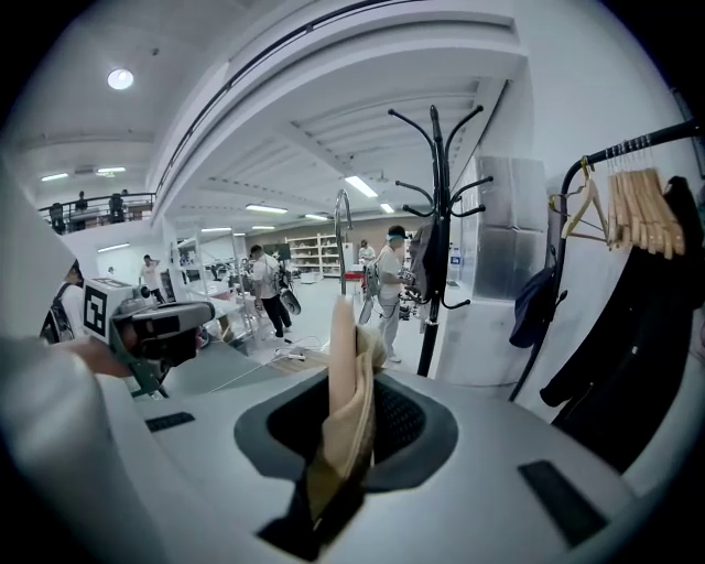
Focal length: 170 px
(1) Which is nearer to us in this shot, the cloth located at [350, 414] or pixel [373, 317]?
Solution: It looks like the cloth located at [350, 414] is nearer.
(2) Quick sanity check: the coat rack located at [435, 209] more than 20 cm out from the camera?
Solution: Yes
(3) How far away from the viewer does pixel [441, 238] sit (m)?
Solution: 0.491 m or so.
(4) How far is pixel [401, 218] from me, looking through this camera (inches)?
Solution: It's about 186.6 in away.
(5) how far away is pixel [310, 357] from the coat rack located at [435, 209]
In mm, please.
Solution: About 2216 mm apart.
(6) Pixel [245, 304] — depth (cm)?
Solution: Roughly 250.2 cm.
